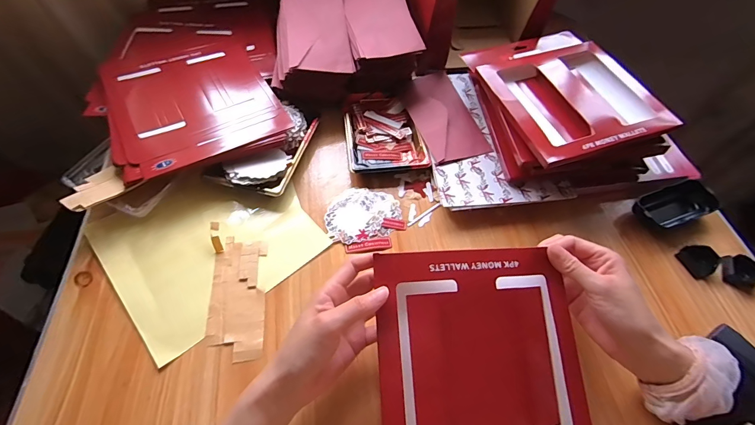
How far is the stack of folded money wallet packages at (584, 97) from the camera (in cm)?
52.4
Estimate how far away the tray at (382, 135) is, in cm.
54.6
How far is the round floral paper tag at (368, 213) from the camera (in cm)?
47.7
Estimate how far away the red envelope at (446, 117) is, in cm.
55.0
